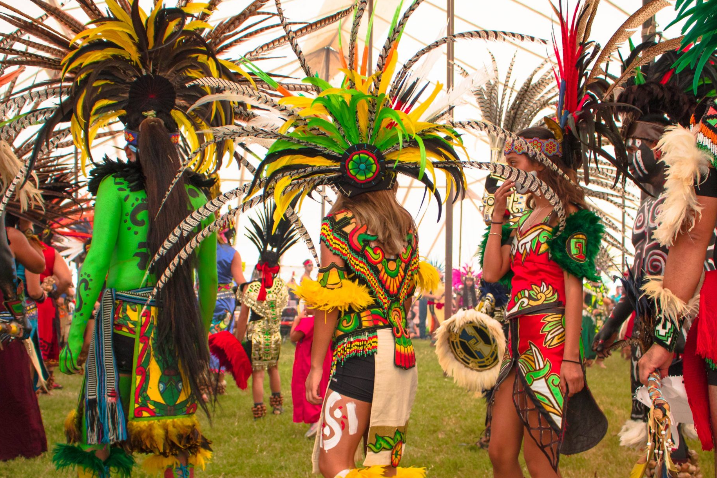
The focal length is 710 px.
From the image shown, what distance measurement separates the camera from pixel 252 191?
2.95 metres

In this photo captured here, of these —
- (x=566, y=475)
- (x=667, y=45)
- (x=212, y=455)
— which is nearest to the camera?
(x=667, y=45)

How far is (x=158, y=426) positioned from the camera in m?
3.14

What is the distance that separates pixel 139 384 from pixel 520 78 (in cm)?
1211

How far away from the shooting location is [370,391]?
2.87m

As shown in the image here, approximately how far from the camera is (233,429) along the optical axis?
6364 mm

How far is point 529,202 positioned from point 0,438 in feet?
13.9

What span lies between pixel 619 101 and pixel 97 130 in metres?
2.51

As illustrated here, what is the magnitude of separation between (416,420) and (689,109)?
423 centimetres

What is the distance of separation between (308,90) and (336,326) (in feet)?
3.79

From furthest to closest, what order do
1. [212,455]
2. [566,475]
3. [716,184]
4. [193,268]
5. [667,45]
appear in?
[212,455] > [566,475] > [193,268] > [667,45] > [716,184]

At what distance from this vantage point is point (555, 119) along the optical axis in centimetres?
321

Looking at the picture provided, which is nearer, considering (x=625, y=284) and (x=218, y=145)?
(x=625, y=284)

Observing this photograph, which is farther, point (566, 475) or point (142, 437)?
point (566, 475)

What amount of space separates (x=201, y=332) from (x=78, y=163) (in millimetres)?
2525

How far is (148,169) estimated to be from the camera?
10.8 feet

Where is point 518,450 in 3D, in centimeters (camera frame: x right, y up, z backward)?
(70, -93, -302)

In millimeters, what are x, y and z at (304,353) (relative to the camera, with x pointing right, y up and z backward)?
(-465, -996, -6119)

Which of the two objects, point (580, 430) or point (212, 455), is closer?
point (580, 430)

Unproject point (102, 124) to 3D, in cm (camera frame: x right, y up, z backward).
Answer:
(-126, 56, -359)

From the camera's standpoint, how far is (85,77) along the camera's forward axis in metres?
3.24

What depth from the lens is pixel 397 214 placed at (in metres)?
3.07

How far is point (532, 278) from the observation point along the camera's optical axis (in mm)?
3067
